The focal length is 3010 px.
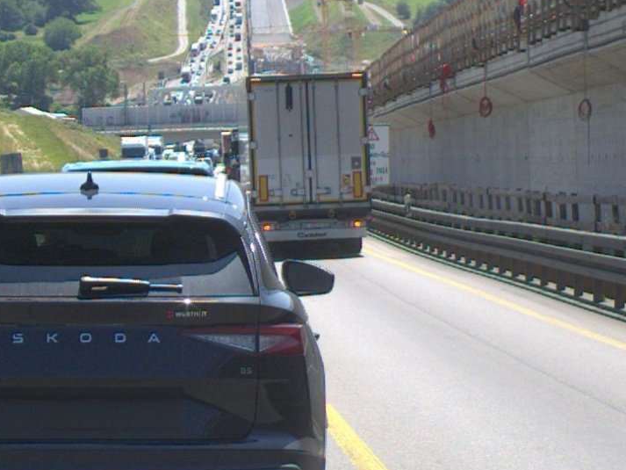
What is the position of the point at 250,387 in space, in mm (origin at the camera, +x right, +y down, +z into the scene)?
(-218, 536, 10608)

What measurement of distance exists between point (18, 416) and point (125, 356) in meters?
0.44

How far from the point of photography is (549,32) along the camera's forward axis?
67.9 metres

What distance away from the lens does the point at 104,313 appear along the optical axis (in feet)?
34.2

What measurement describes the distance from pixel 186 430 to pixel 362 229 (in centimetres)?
5413

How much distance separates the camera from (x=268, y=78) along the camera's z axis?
64.7 meters

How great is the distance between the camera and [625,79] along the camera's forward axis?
6304cm

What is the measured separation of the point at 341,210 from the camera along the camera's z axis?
6464cm

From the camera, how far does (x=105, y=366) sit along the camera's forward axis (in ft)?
34.4

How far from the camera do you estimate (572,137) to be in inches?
2888

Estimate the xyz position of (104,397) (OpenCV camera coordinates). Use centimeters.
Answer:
(-73, 56, 1049)

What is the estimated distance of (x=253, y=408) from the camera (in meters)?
10.6

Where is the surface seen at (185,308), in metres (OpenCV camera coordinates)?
(-0.44, 0.26, 10.53)

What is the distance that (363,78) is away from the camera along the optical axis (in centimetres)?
6451

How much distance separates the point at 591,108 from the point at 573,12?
23.4ft
